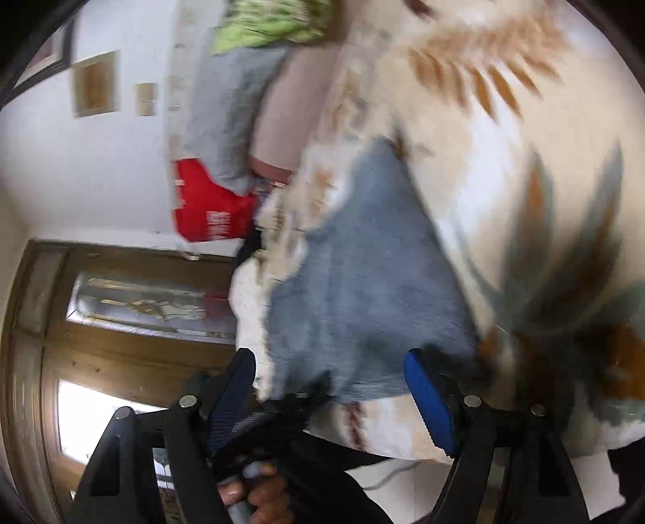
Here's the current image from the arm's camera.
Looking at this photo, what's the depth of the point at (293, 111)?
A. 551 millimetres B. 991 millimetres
A

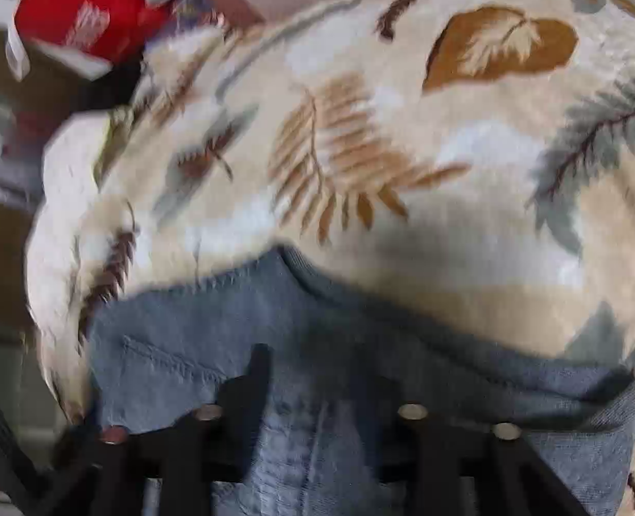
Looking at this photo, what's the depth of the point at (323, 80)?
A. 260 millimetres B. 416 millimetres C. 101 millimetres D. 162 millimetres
A

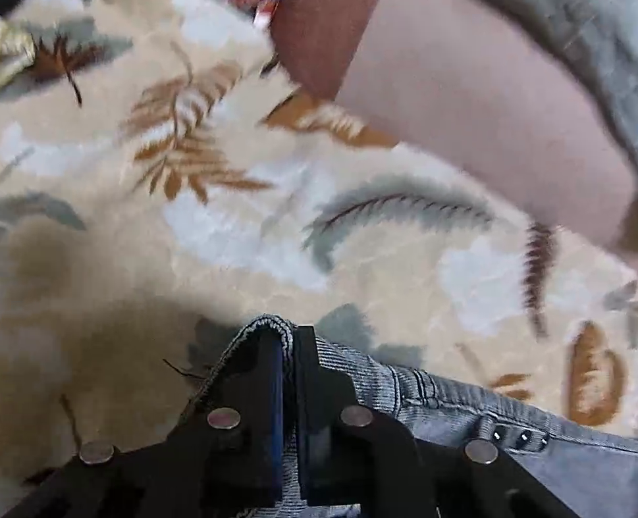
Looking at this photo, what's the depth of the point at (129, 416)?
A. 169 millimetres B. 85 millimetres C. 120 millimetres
A

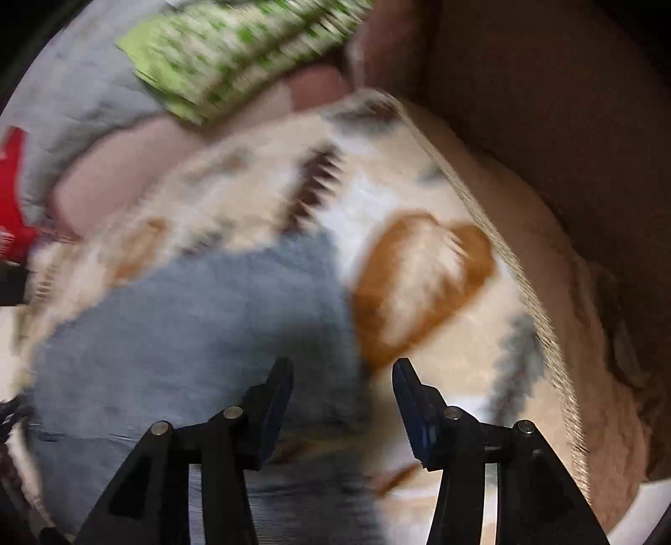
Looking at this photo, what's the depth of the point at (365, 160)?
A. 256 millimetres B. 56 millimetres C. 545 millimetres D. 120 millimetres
A

